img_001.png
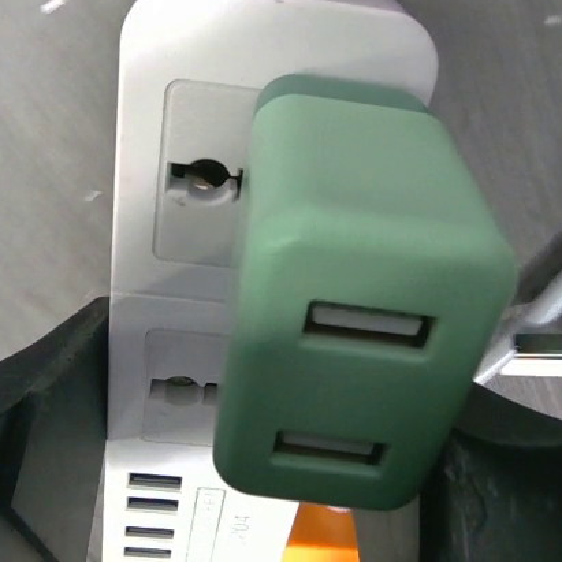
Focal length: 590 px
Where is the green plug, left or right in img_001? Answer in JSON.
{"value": "right"}
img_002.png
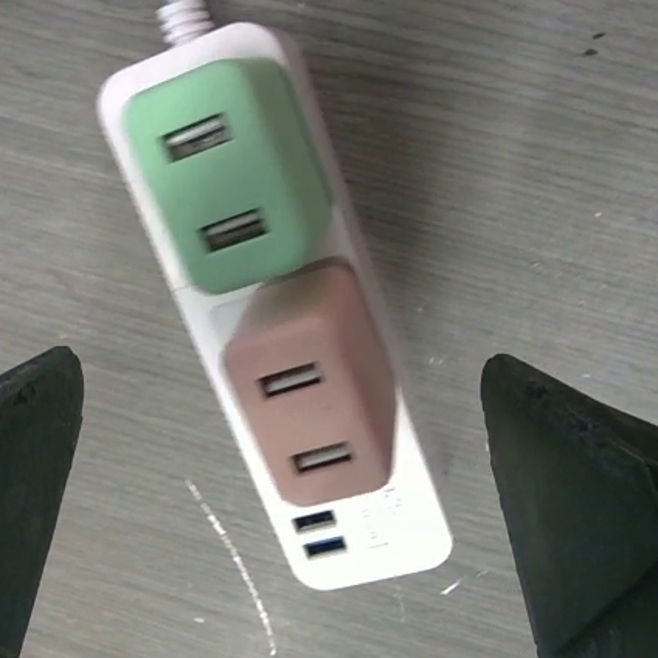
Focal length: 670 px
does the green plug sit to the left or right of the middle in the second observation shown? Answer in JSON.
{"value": "left"}
